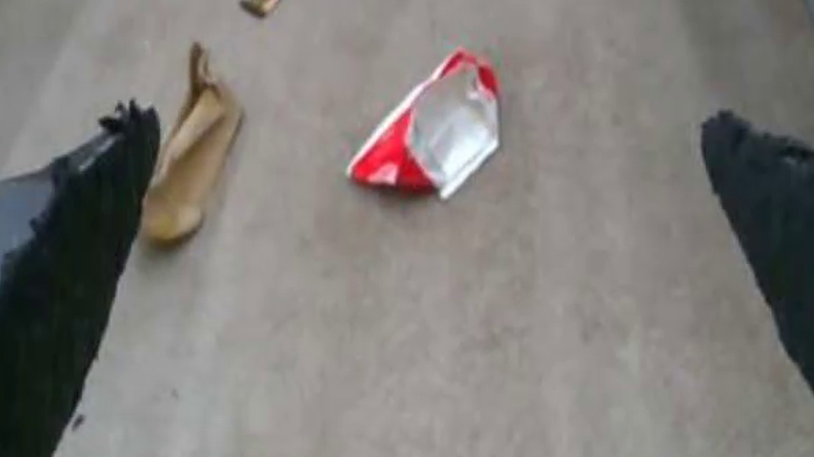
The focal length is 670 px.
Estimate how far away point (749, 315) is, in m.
0.488
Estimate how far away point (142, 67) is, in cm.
84.1
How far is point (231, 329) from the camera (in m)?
0.582
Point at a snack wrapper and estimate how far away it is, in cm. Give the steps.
Location: (443, 130)
Edges: (388, 186), (495, 79)
Span in the image = √((495 − 388)² + (186 − 79)²) = 151 px
Physical span ≈ 13.8 cm
Distance = focal length × physical span ÷ span in the image = 670 × 13.8 ÷ 151 = 61.2 cm
